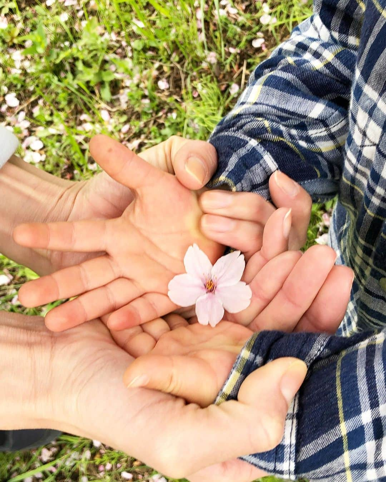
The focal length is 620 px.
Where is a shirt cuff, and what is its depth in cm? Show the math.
Position in the image: (241, 162)
Edges: (214, 131), (268, 198)
Size in pixels = √((268 - 214)² + (198 - 131)²) = 86 px
Real size ≈ 7.0 cm
Distance from the camera = focal length · real size / size in pixels = 620 · 7.0 / 86 = 50.5 cm
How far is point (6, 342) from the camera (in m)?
0.47
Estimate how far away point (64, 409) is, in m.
0.45
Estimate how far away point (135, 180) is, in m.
0.49
